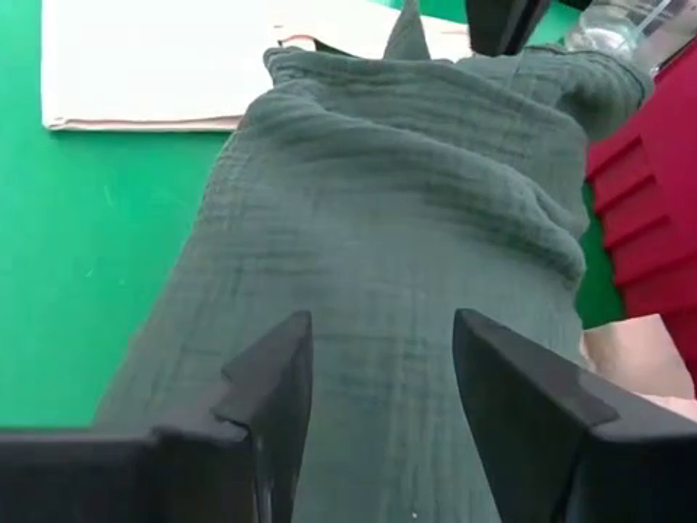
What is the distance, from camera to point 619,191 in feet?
1.26

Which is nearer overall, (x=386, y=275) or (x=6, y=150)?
(x=386, y=275)

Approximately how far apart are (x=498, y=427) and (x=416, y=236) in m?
0.11

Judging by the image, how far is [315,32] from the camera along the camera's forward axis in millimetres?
371

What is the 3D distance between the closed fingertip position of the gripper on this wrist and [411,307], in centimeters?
6.9

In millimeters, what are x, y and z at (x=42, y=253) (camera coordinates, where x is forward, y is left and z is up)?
(259, 173, 5)

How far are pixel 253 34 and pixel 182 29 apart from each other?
0.05 m

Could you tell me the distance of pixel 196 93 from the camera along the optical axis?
0.31m

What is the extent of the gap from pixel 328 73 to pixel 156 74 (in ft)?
0.52

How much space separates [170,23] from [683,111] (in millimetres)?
368

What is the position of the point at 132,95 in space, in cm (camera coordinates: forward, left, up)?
(29.7, 13.8, 10.6)

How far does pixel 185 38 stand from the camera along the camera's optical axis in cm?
32.2

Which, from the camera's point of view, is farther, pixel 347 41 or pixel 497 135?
pixel 347 41

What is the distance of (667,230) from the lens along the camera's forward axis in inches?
13.59

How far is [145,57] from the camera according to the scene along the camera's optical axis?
0.31 metres

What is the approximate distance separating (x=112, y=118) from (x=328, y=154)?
17.4 cm

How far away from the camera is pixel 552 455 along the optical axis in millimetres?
69

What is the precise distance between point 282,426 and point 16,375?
0.23 m

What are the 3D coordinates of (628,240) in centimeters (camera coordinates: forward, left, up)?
(37.6, -22.0, 1.7)

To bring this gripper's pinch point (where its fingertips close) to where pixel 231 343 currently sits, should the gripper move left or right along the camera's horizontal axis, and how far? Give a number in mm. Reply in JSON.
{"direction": "left", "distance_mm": 50}

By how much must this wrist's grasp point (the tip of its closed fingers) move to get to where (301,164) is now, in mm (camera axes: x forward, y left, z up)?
(86, 27, 59)

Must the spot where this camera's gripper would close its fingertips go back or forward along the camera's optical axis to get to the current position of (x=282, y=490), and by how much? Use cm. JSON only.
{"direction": "back", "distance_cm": 2.3}

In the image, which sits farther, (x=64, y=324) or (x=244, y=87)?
(x=244, y=87)

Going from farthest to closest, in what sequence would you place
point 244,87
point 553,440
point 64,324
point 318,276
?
point 244,87 > point 64,324 > point 318,276 > point 553,440

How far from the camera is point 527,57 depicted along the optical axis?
0.20 meters

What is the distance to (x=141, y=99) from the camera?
297 millimetres

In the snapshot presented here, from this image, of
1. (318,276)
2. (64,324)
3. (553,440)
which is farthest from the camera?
(64,324)
